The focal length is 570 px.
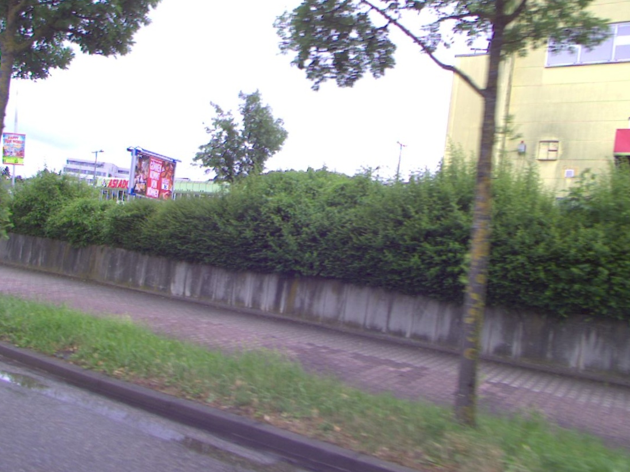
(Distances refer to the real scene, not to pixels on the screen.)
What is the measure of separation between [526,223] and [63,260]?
12.8 meters

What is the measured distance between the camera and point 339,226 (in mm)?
11794

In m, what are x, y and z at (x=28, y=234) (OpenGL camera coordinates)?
(-8.90, 0.03, -17.28)

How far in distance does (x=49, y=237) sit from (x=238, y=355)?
1222cm

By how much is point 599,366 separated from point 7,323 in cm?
914

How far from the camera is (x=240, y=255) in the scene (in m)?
13.0

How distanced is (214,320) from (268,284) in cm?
219

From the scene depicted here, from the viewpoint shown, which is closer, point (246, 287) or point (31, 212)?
point (246, 287)

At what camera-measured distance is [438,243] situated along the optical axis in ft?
34.9

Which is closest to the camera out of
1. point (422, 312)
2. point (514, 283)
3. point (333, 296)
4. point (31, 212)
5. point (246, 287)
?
point (514, 283)

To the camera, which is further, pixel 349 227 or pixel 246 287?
pixel 246 287

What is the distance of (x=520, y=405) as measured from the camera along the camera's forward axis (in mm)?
7002

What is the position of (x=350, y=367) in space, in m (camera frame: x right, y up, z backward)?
(0.49, -1.80, -8.00)

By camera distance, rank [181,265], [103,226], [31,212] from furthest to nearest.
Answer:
[31,212] → [103,226] → [181,265]

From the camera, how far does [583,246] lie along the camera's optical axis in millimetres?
9398

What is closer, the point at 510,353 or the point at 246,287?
the point at 510,353

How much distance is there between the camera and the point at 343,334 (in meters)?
11.1

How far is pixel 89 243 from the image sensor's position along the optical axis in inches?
626

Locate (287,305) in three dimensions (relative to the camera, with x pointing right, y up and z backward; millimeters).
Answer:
(-629, -1496, -12578)

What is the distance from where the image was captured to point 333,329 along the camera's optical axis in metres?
11.6

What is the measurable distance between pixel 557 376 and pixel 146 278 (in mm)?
10086

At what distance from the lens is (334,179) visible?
42.8 ft

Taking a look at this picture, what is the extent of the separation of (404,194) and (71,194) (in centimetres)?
1082
